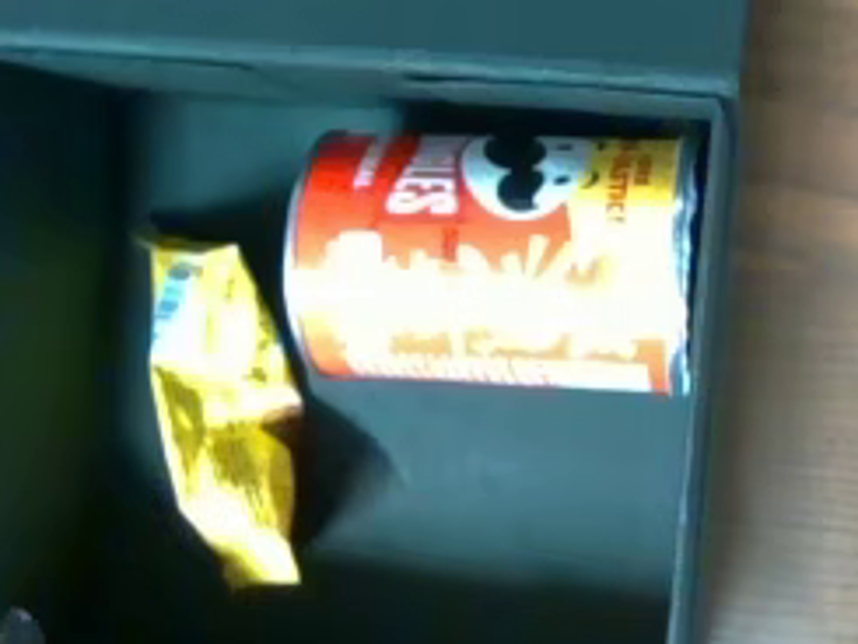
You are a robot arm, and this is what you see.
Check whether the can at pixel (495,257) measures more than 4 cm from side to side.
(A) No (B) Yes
(B)
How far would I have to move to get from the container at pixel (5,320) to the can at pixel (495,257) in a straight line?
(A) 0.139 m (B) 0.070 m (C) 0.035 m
(A)
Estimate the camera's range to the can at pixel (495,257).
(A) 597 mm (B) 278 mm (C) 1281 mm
(B)
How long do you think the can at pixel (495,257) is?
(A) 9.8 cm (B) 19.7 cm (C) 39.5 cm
(A)
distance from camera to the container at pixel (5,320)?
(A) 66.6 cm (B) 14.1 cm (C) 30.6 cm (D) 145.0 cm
(C)
